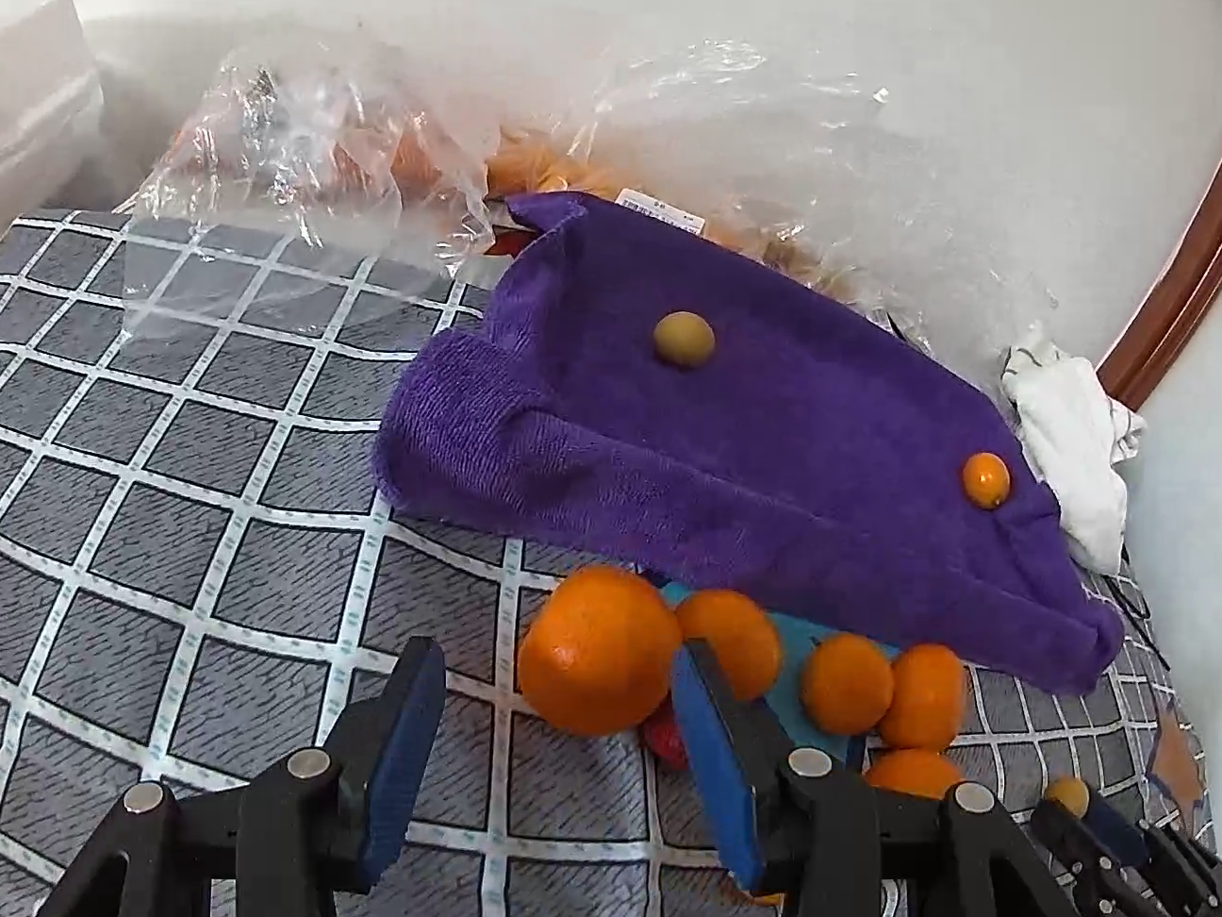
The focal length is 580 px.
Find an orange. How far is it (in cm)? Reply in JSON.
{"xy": [602, 642], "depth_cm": 12.6}
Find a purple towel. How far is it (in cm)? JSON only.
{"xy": [795, 473], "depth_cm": 24.1}
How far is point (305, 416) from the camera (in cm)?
18.2
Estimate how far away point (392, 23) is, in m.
0.303
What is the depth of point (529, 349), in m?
0.179
